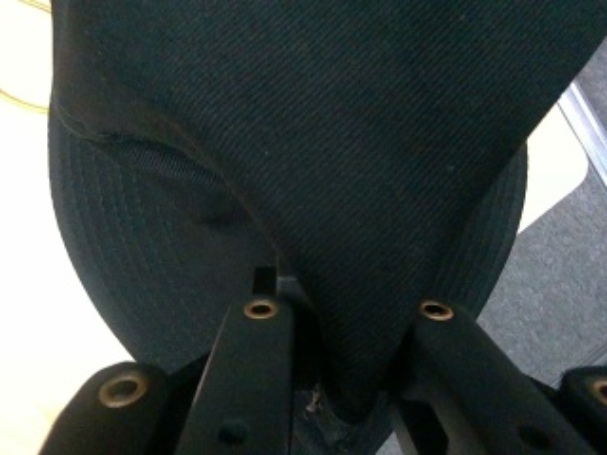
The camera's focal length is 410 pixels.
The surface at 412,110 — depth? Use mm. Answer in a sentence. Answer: The surface at 412,110 lies at roughly 72 millimetres from the camera.
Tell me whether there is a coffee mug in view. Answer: No, there is no coffee mug in view.
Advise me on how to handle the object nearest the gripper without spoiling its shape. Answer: Pinch the fabric gently and avoid bending the stitched brim.
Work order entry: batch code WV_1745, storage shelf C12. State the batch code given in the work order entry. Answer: The batch code is WV_1745.
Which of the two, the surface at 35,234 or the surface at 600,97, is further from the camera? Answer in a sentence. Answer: Comparing the surface at 35,234 with the surface at 600,97, the object at greater depth is the surface at 600,97.
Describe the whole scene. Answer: A dark cap with a stitched, curved brim fills most of the view, with part of its fabric between the gripper's black fingers. Behind it are a bright white surface and, on the right, a grey floor.
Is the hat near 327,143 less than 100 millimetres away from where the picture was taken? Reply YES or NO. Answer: YES.
